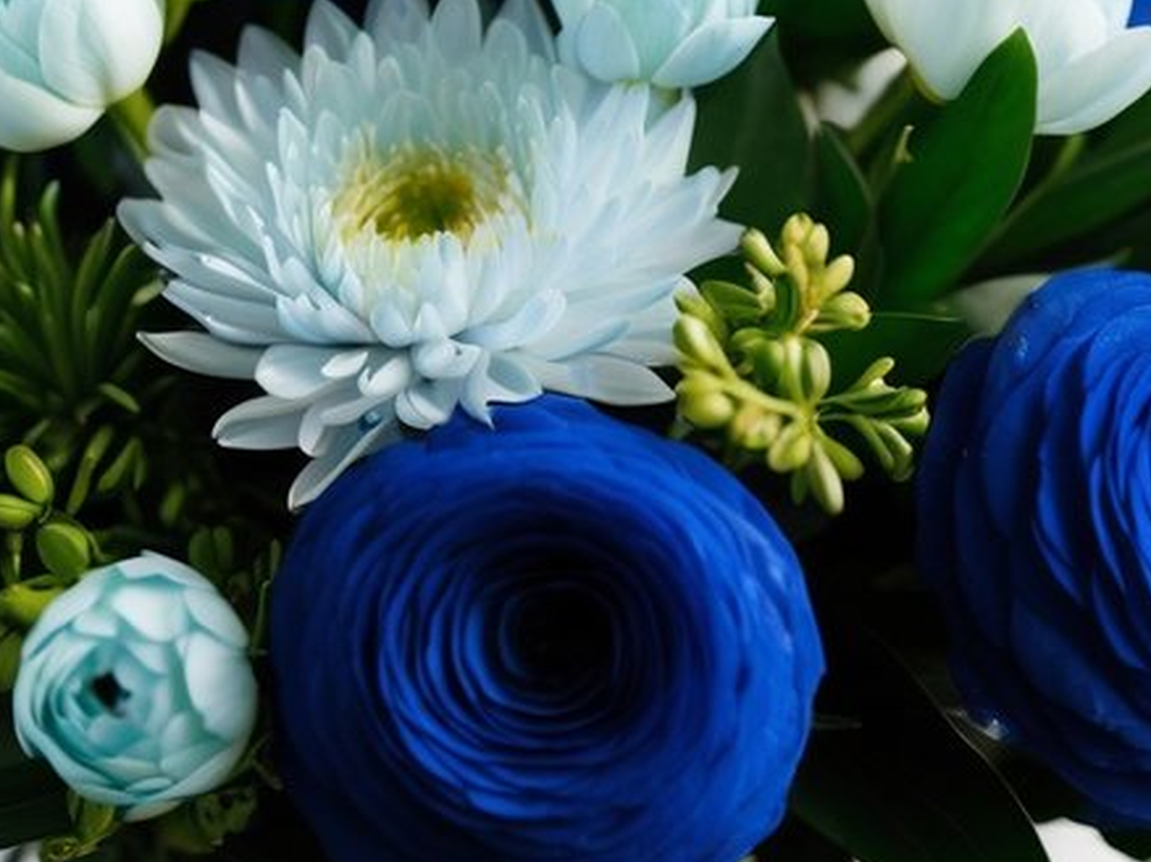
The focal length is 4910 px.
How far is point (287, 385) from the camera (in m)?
0.745
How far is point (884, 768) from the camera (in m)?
0.802
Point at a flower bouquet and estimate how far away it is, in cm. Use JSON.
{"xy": [453, 411], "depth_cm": 74.5}
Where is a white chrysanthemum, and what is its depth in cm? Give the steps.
Pixel: (416, 222)
Edge pixels: (143, 243), (718, 203)
Apparent size = √((718 − 143)² + (243 − 203)²) = 576 px
Physical size ≈ 8.9 cm
Distance = focal length × physical size / apparent size = 4910 × 8.9 / 576 = 75.9 cm
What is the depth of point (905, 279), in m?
0.794
